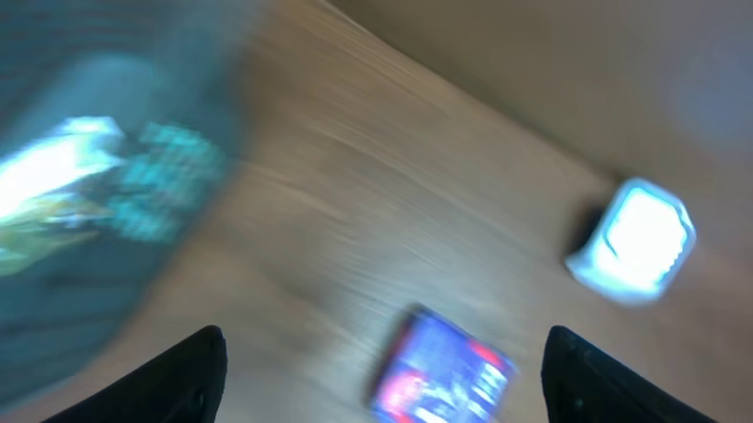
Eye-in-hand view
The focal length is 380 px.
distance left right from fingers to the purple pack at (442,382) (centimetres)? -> 7.1 cm right
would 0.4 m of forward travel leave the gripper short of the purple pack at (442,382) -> No
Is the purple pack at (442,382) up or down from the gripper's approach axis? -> Down
